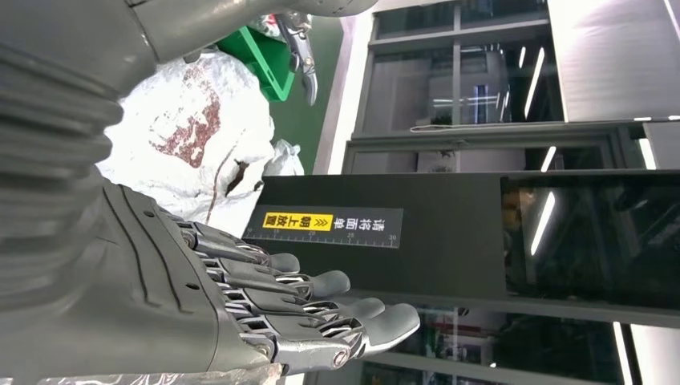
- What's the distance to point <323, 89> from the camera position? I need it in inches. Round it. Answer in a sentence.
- It's 39 inches away.
